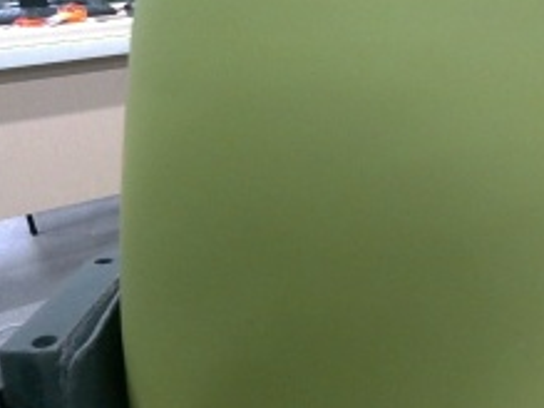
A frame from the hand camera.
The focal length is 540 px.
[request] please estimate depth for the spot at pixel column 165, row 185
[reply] 0.06m
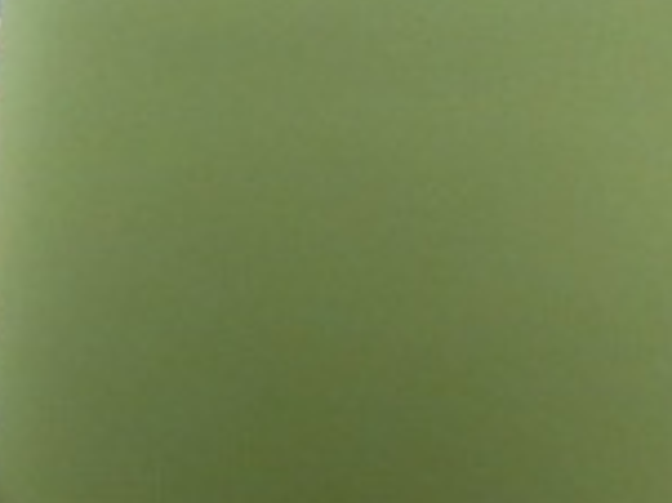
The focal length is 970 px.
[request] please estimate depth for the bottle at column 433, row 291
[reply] 0.06m
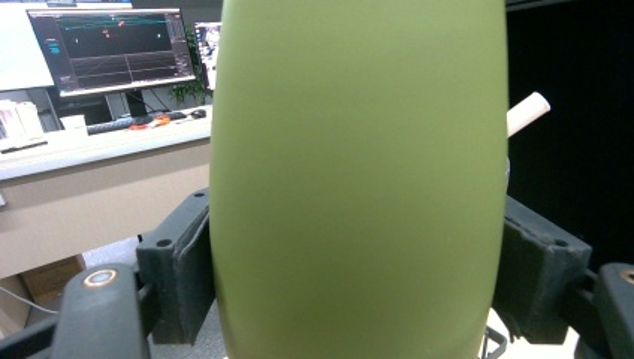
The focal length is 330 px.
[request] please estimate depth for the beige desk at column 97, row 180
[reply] 1.24m
